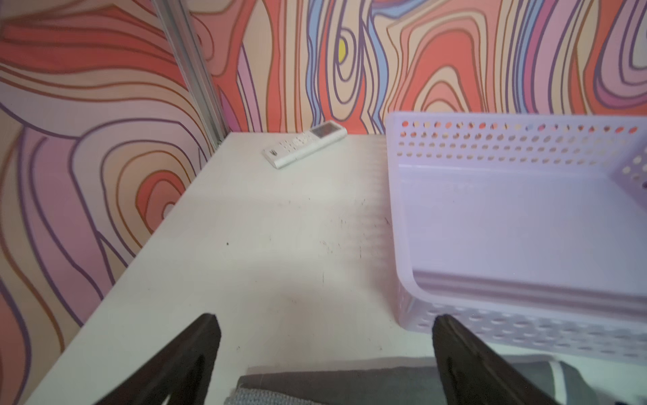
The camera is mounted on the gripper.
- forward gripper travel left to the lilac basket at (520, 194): 21.4 cm.
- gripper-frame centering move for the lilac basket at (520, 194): 26.7 cm to the right, 4.5 cm down.
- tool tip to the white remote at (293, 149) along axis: 32.3 cm.
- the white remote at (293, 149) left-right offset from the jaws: 5.2 cm to the left.
